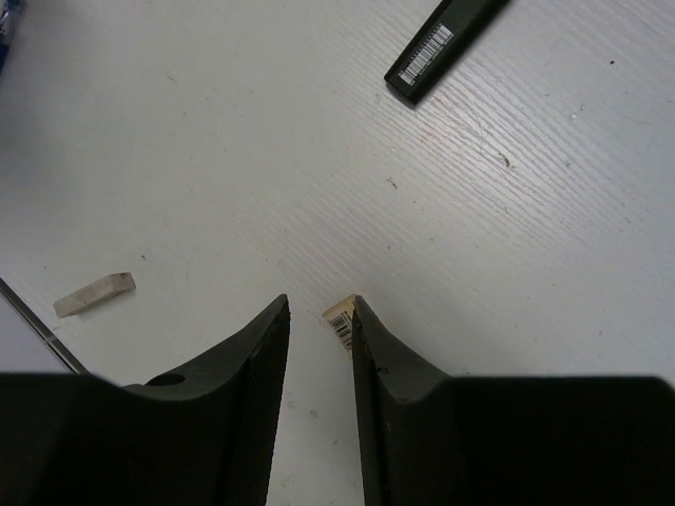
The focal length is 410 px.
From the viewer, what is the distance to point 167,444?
0.050 metres

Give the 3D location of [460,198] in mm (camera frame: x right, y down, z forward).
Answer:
(68, -34, 228)

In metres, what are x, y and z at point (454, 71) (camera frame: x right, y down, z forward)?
(0.063, -0.102, 0.223)

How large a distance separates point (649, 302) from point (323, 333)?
0.176 m

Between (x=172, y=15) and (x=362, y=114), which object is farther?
(x=172, y=15)

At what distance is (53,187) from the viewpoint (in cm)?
29.9

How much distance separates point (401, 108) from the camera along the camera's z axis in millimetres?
232

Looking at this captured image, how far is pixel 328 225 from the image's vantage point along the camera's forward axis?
249 millimetres

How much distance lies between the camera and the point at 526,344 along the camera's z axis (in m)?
0.226

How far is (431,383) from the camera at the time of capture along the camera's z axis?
7.5cm

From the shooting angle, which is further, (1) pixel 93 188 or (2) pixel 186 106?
(1) pixel 93 188

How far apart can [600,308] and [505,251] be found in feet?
0.184

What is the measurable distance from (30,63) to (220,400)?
349 mm

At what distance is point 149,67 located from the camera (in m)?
0.271

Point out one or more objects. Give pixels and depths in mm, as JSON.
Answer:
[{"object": "beige cube", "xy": [340, 314], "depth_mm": 238}]

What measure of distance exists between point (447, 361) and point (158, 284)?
196 mm

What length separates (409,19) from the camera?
0.744ft

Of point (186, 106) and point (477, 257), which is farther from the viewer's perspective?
point (186, 106)
